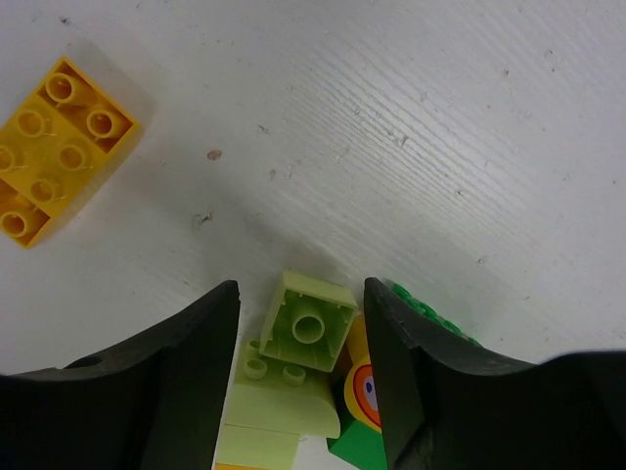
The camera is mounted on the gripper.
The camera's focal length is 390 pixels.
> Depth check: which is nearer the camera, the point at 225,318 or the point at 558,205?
The point at 225,318.
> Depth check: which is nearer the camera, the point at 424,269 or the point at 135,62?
The point at 135,62.
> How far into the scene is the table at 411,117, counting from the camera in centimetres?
16.1 cm.
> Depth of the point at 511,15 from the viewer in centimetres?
15.5 cm.
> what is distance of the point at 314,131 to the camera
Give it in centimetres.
15.8 cm.
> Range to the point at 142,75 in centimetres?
14.7 cm.
